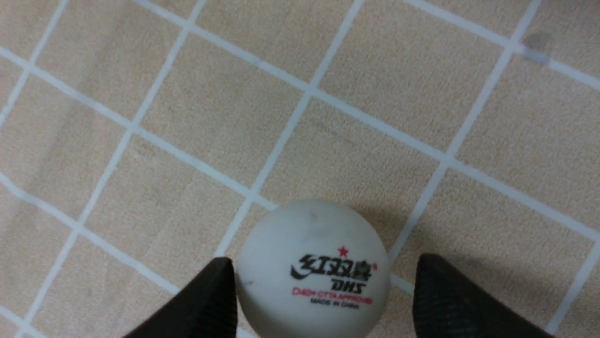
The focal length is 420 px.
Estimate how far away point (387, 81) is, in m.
0.135
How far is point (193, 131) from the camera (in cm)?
14.3
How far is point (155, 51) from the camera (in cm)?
14.7
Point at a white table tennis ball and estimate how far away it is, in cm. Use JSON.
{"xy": [313, 269], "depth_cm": 9.2}
